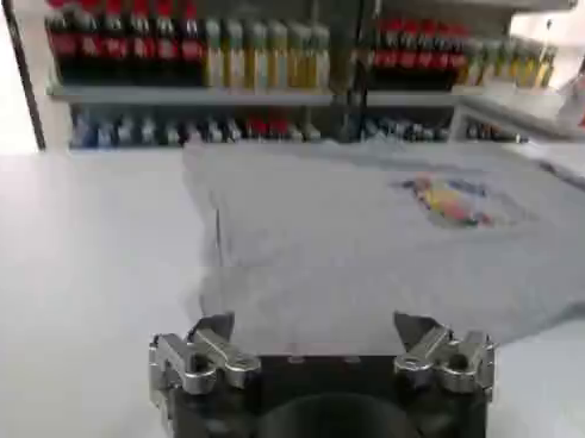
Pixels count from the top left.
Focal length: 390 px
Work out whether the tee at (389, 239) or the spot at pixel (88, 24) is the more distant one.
The spot at pixel (88, 24) is further away.
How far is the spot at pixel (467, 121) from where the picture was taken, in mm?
It's roughly 1357 mm from the lens.
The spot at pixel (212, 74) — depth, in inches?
The depth is 49.6 in.
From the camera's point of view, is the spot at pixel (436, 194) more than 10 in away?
Yes
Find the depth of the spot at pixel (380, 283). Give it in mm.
It's 341 mm away.
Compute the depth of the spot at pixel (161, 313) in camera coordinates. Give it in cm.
Looks like 29.0 cm.
